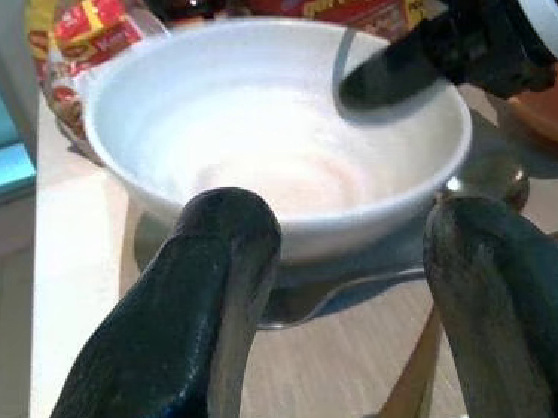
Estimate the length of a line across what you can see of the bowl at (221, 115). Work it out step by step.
Actual size ~ 16.5 cm
Edge pixels: (97, 78), (444, 183)
Size in the image = sqrt((444 - 97)**2 + (183 - 78)**2) = 363 px
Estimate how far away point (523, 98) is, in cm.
36.6
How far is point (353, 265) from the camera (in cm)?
28.2
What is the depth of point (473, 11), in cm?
25.7
